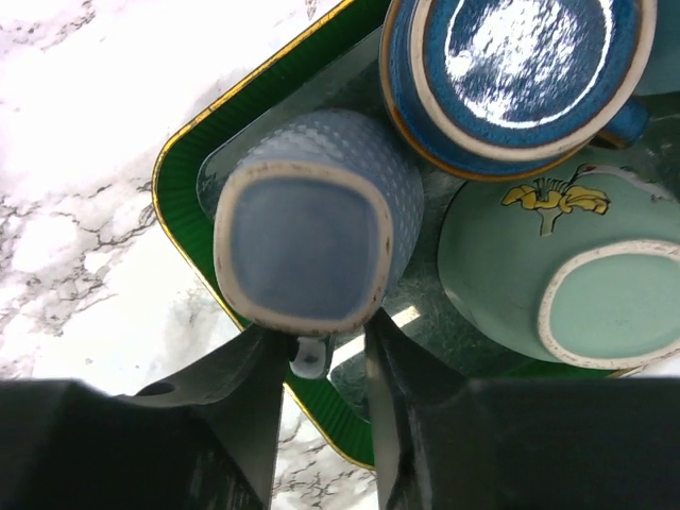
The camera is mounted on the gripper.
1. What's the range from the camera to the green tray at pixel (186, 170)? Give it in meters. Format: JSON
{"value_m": 0.178}
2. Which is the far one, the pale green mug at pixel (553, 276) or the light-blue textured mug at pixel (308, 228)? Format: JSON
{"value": "pale green mug"}
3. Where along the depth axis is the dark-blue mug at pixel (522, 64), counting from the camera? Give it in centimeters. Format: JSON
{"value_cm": 8.8}
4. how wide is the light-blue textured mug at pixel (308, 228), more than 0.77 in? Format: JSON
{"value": true}
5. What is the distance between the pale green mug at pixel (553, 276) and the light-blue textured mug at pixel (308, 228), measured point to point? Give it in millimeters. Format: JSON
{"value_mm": 74}
